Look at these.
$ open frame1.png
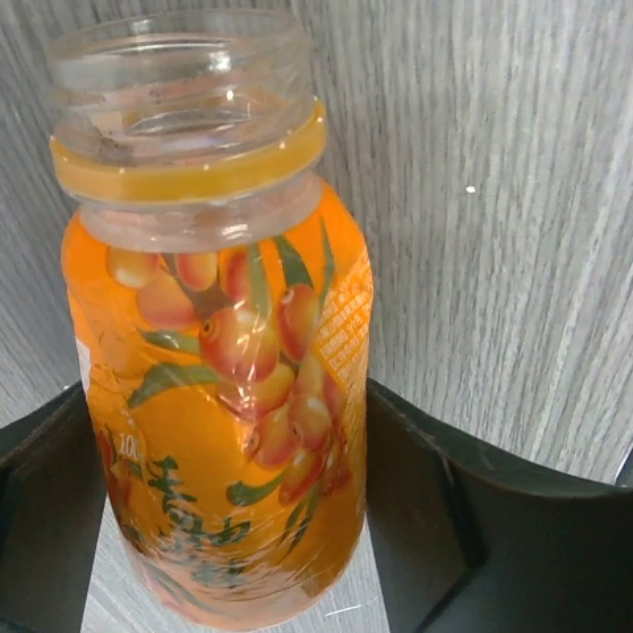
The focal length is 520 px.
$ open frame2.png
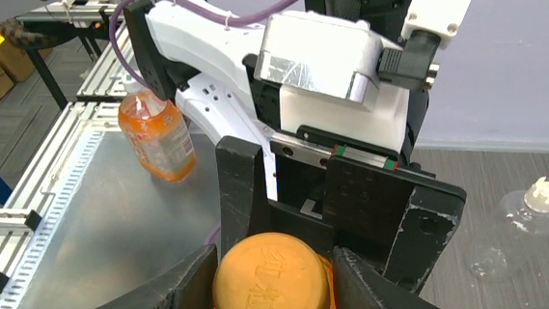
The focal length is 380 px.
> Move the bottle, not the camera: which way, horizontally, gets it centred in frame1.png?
right
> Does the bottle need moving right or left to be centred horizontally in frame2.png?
left
